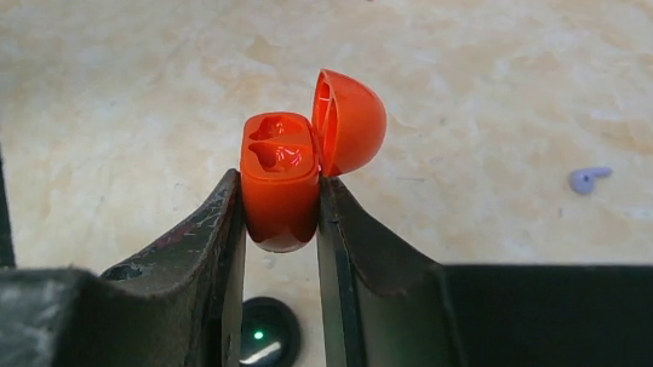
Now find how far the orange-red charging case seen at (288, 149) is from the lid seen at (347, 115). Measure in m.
0.020 m
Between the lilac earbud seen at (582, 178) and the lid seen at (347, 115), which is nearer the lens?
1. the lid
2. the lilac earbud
1. the lid
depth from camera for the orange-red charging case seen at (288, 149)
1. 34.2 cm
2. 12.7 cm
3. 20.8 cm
2. 12.7 cm
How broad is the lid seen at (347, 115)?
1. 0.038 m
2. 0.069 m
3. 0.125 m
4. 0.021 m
4. 0.021 m
